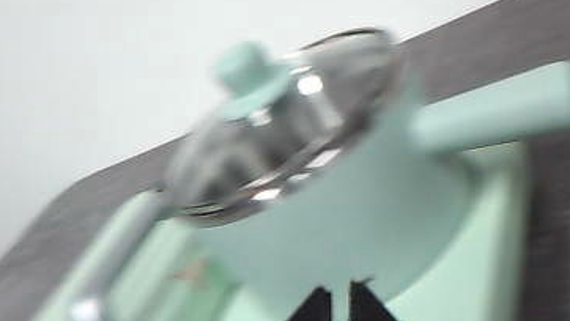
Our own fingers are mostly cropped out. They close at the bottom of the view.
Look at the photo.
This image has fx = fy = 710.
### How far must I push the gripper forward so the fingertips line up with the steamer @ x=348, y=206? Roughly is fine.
Around 20 cm to go.

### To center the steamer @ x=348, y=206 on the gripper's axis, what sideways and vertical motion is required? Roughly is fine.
The gripper should go 1 cm right and 8 cm down.

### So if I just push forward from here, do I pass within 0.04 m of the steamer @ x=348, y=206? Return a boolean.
false

